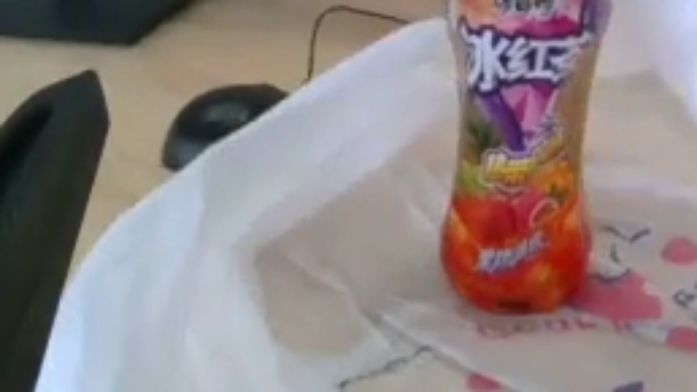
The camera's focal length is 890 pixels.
How far away does pixel (257, 71) sit from the point where this was shot (centimeters)?
Estimated at 61.2 centimeters.
Quick one: pixel (230, 98) or pixel (268, 293), which is farther out from the camera?
Pixel (230, 98) sits farther back.
In this image, which is closer: pixel (436, 63) or pixel (449, 374)?
Pixel (449, 374), I think.
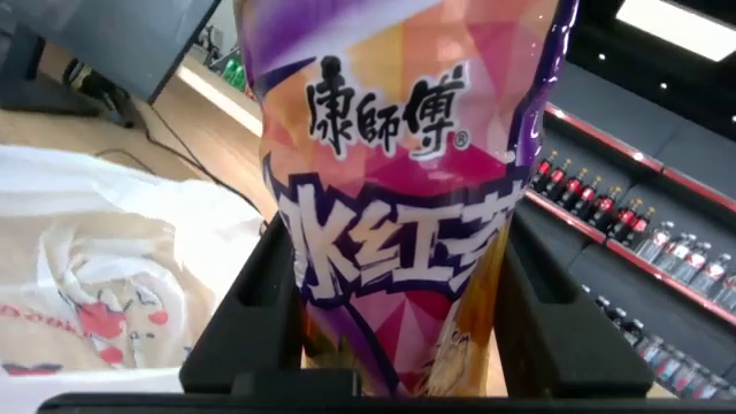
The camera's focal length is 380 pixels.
How far away does pixel (444, 159) sit from the point where this was shot (centimeters)?
Estimated at 6.2 centimeters.
Quick one: pixel (422, 230) or pixel (597, 284), which is farther out from the camera?
Pixel (597, 284) sits farther back.
In this image, which is closer: pixel (138, 228) or pixel (281, 305)?
Pixel (281, 305), I think.
